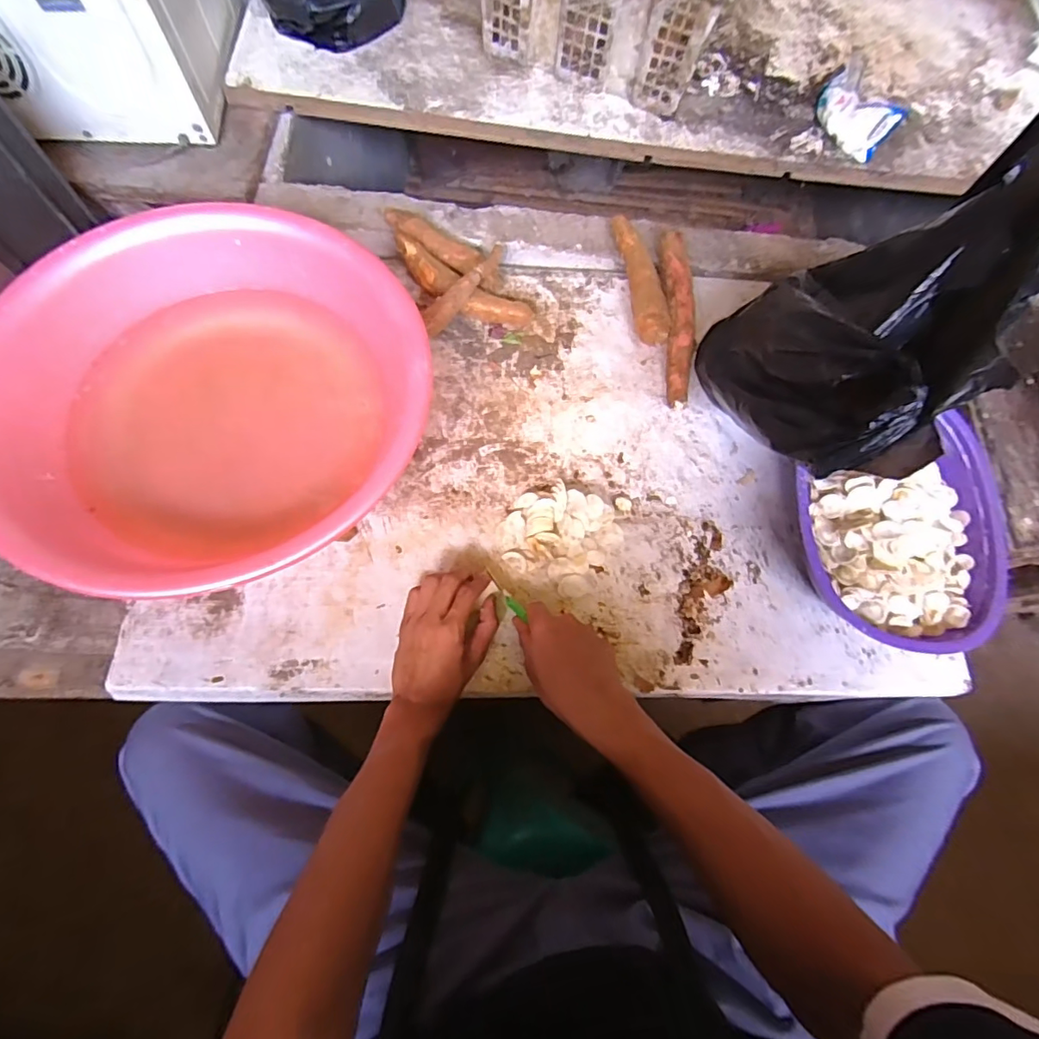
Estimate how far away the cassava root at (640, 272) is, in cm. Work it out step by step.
Opposite edges: (623, 215), (655, 346)
Actual size ≈ 17.6 cm
Size in the image = sqrt((655 - 623)^2 + (346 - 215)^2) = 135 px
Focal length ≈ 520 px
Depth = focal length * actual size / size in the image = 520 * 17.6 / 135 = 67.8 cm
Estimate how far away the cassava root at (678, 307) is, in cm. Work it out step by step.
Opposite edges: (672, 229), (683, 404)
Actual size ≈ 22.5 cm
Size in the image = sqrt((683 - 672)^2 + (404 - 229)^2) = 175 px
Depth = focal length * actual size / size in the image = 520 * 22.5 / 175 = 66.9 cm
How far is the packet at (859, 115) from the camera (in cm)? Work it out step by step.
Opposite edges: (829, 79), (887, 138)
Actual size ≈ 12.0 cm
Size in the image = sqrt((887 - 829)^2 + (138 - 79)^2) = 83 px
Depth = focal length * actual size / size in the image = 520 * 12.0 / 83 = 75.2 cm
